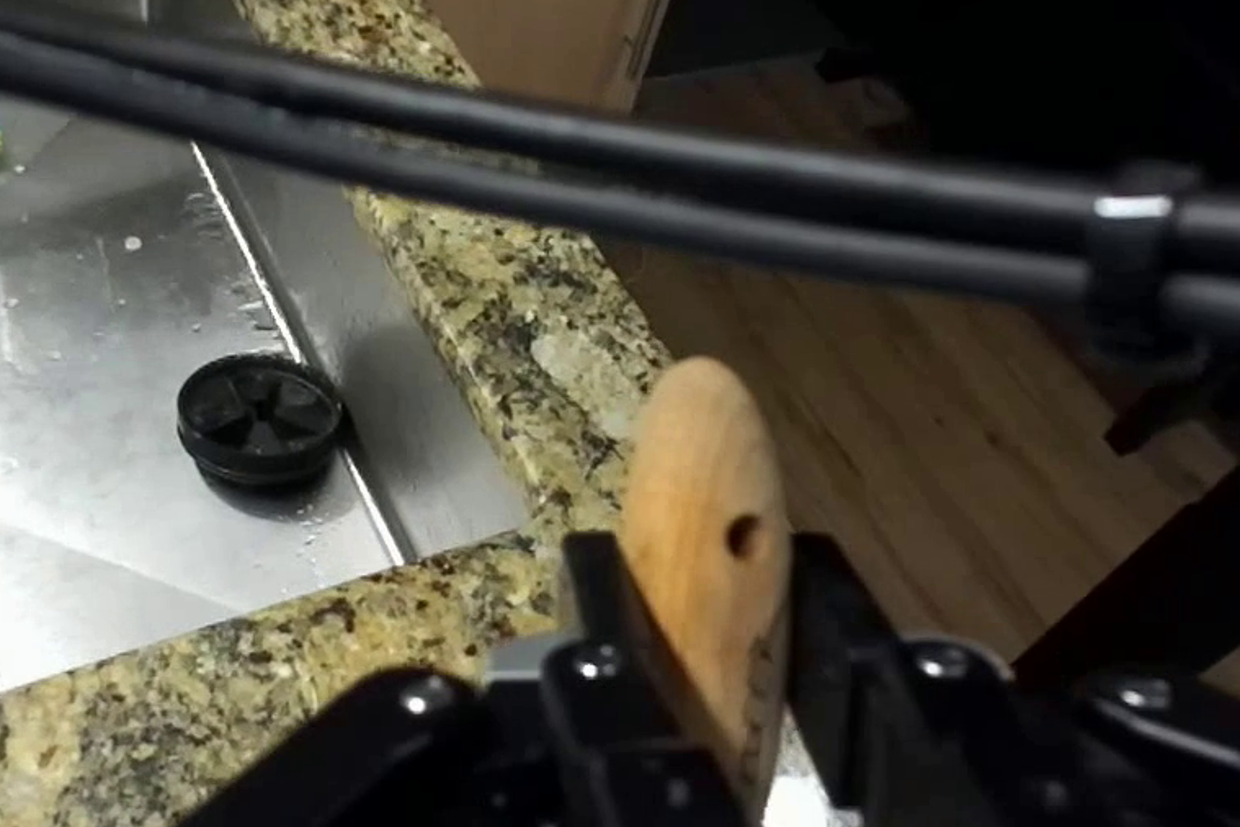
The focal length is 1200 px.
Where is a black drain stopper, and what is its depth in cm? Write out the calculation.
Location: (263, 412)
Opposite edges: (178, 421), (342, 421)
Apparent size = 342 − 178 = 164 px
Actual size ≈ 8.3 cm
Distance = focal length × actual size ÷ apparent size = 1200 × 8.3 ÷ 164 = 60.7 cm
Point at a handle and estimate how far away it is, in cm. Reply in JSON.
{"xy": [706, 518], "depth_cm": 15.4}
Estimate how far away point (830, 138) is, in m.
2.109
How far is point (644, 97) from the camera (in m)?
2.091
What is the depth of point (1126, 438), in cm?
176.9
